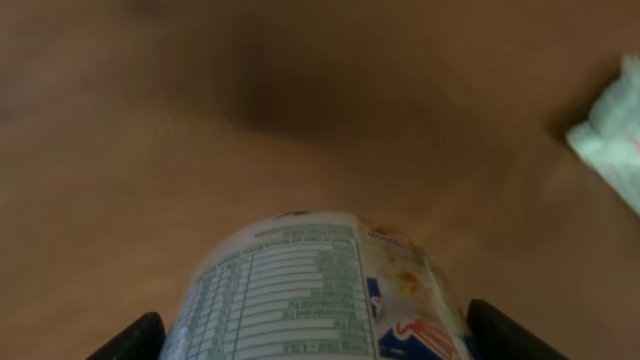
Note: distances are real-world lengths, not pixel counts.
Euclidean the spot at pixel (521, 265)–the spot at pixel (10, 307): 336 millimetres
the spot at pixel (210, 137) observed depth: 274 millimetres
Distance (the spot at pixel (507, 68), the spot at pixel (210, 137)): 210 millimetres
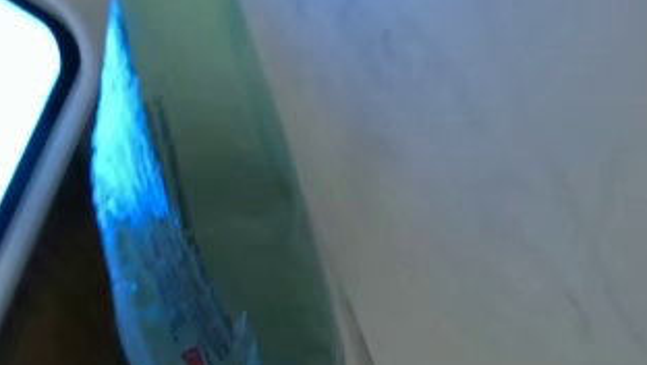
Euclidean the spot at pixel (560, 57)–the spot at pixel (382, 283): 115 millimetres
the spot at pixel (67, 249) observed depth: 250 millimetres
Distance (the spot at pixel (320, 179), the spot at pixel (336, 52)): 52 millimetres
